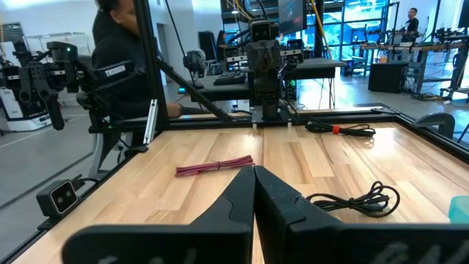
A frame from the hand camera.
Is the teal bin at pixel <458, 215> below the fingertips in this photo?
yes

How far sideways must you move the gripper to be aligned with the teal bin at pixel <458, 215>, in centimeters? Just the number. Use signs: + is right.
23.0

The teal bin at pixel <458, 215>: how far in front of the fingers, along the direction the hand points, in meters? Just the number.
0.109

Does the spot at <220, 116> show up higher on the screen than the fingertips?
yes

